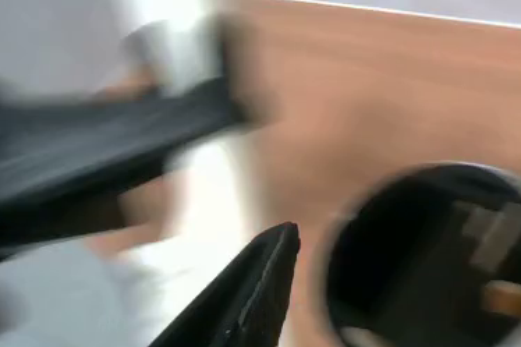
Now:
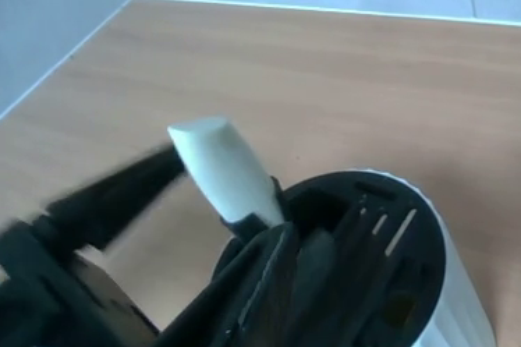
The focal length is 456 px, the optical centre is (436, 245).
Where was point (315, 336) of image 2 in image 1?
[417, 316]
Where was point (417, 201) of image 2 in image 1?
[519, 196]
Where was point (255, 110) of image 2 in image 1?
[329, 102]
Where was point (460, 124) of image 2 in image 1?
out of view
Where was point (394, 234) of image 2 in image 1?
[496, 226]
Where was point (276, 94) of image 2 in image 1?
[350, 88]
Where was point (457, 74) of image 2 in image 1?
out of view
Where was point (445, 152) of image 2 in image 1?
[516, 156]
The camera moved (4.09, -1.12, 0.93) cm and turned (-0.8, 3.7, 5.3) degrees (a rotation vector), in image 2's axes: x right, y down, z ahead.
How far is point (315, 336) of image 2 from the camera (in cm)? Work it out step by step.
Same point in image 1: (417, 316)
Lens distortion: small
Without the rotation = (417, 316) rotated by (0.8, -3.7, -5.3) degrees = (394, 313)
Disparity in x = 394 - 315 = 79 px
Pixels from centre = 394 - 436 = -42 px
Depth = (focal length * move right - pixels from centre * move ahead) / disparity = (456 * 4.09 - (-42) * 0.93) / 79 = (1865.04 - (-39.06)) / 79 = 1904.1 / 79 = 24.1 cm
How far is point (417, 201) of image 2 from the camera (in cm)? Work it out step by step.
Same point in image 1: (519, 196)
Lens distortion: small
Without the rotation = (519, 196) rotated by (0.8, -3.7, -5.3) degrees = (484, 184)
Disparity in x = 484 - 417 = 67 px
Pixels from centre = 484 - 436 = 48 px
Depth = (focal length * move right - pixels from centre * move ahead) / disparity = (456 * 4.09 - 48 * 0.93) / 67 = (1865.04 - 44.64) / 67 = 1820.4 / 67 = 27.2 cm
